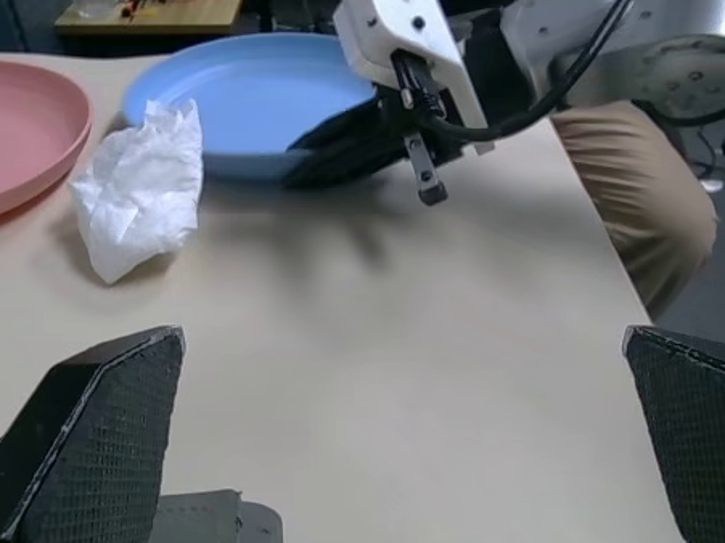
Prompt: how far away is pixel x=212, y=10 from the camera in this shot
In cm, please.
Response: 104.7

Prompt: how far away is pixel x=241, y=159 from the camera in this shot
In cm, please.
Response: 34.4

Prompt: how far away is pixel x=532, y=256 from the camera in this shot
In cm, please.
Response: 32.7

Prompt: how far away is pixel x=266, y=97 from the camera in this shot
In cm, please.
Response: 44.1

Prompt: how far away is pixel x=319, y=351 from the camera in this shot
In cm, please.
Response: 26.9

